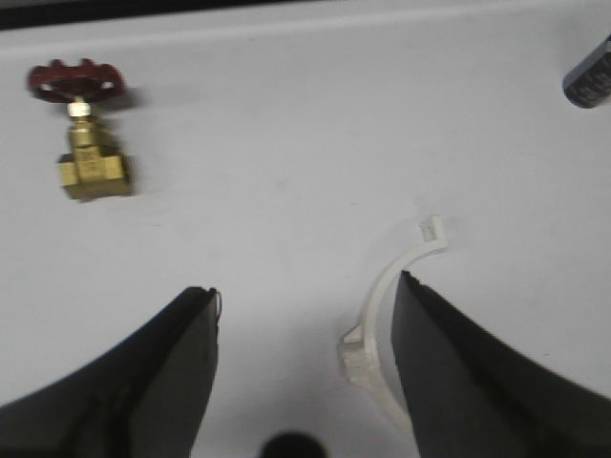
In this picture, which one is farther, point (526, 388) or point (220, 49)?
point (220, 49)

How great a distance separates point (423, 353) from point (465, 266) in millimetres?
204

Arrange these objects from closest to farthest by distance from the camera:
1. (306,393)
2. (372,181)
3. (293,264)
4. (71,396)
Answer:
(71,396) < (306,393) < (293,264) < (372,181)

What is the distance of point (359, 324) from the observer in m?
0.270

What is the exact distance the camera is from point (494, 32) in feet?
1.140

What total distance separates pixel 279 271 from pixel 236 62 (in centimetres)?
14.6

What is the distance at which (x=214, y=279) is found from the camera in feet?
0.904

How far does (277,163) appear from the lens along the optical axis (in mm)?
301

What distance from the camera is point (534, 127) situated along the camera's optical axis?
1.073 ft

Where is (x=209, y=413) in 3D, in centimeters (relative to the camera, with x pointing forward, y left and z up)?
(25.4, 5.2, -11.1)

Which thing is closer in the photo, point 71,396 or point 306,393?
point 71,396

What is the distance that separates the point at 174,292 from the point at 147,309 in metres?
0.017

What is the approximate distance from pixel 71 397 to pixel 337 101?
0.900 feet

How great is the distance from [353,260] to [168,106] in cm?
15.4

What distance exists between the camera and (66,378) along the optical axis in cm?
7.5

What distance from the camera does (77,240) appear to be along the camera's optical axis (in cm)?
27.4

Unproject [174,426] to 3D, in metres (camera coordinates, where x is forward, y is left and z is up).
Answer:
(0.087, 0.024, -0.040)

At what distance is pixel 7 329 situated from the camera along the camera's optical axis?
0.256 meters

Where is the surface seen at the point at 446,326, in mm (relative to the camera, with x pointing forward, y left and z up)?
(94, -28, -24)

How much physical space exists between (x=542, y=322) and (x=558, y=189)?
0.090 m

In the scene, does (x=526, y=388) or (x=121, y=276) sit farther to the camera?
(x=121, y=276)

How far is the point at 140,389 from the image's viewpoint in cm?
7.4

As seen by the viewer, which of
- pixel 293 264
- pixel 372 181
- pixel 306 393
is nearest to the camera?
pixel 306 393
